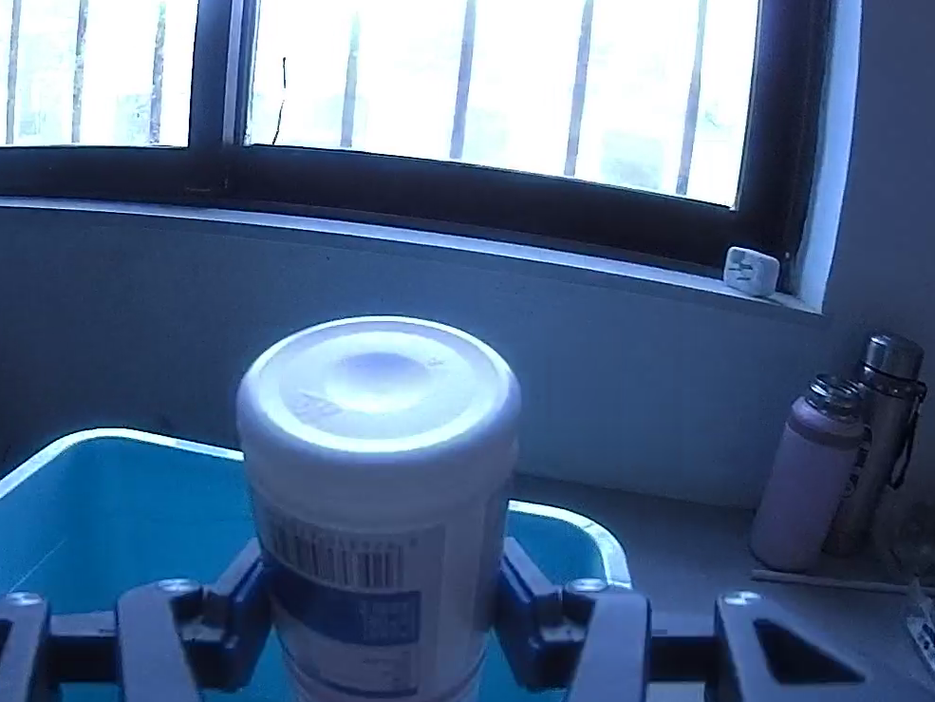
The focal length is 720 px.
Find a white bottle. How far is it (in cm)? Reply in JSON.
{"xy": [375, 428], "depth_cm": 9.3}
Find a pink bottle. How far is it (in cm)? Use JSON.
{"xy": [823, 432], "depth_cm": 55.4}
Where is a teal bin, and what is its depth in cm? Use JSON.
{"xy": [111, 510], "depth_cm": 39.8}
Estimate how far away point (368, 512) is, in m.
0.092
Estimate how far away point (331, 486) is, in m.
0.092
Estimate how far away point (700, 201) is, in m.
0.753
